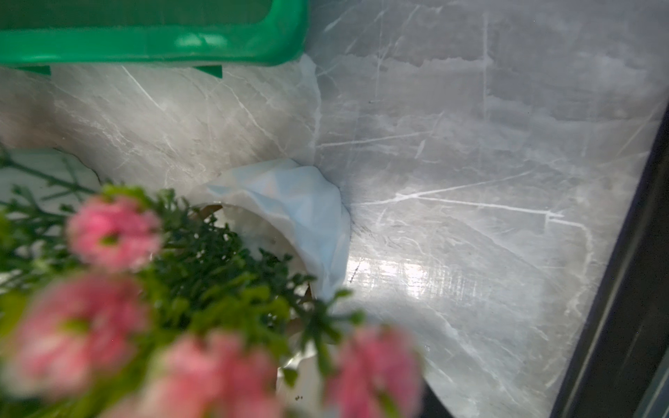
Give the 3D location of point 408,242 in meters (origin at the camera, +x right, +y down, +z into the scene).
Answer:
(0.056, 0.025, 0.163)

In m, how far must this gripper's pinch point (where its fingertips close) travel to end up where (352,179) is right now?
0.092

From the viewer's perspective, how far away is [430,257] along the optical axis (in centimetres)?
16.3

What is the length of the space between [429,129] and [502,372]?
0.591 feet

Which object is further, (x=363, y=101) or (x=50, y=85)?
(x=50, y=85)

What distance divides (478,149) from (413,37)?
72mm

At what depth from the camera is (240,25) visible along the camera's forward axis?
89 mm

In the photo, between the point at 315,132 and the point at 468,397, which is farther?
the point at 468,397

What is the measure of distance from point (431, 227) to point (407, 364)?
0.341 ft

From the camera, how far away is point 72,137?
0.183 metres

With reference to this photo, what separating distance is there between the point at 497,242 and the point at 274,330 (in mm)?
151

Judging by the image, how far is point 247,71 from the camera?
0.495 feet

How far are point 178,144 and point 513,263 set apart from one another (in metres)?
0.245

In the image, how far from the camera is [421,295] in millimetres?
172

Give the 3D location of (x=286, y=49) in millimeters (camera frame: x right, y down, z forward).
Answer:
(-16, -56, 92)

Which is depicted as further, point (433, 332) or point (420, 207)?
point (433, 332)

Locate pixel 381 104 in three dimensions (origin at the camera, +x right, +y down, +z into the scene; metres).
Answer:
(0.033, -0.057, 0.143)

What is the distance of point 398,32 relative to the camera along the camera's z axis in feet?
0.434

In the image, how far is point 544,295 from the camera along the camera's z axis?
0.158m

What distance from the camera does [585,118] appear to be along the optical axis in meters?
0.129

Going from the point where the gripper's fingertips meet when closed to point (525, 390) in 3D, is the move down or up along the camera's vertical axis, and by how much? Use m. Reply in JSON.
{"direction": "down", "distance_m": 0.081}

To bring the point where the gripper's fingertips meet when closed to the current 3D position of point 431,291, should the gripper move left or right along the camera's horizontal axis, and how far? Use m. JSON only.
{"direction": "right", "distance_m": 0.075}

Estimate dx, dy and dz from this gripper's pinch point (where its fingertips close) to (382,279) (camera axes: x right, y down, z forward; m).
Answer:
(0.040, 0.001, 0.078)

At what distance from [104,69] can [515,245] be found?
30.3cm

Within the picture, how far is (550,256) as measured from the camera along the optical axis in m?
0.151
